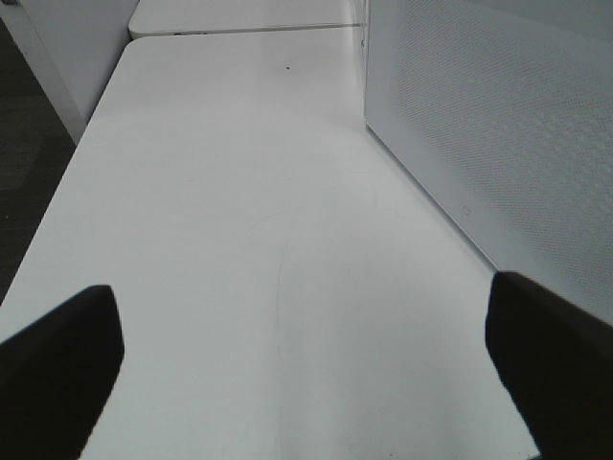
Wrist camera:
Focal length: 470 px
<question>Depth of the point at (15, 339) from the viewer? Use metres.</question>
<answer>0.091 m</answer>
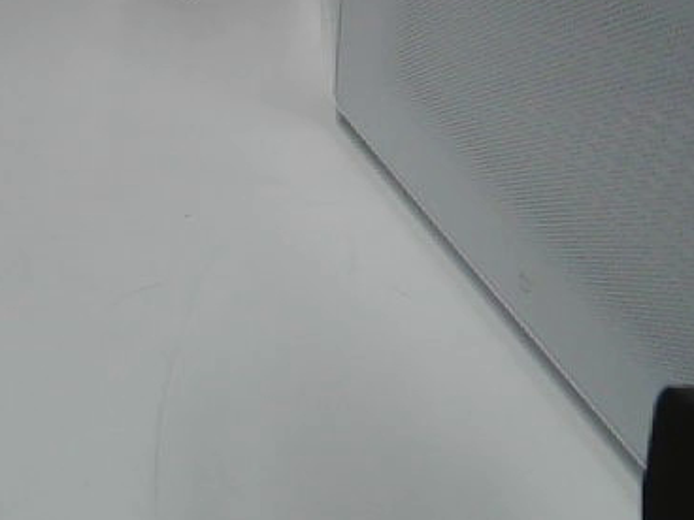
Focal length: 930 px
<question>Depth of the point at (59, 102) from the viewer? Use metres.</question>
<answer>0.551 m</answer>
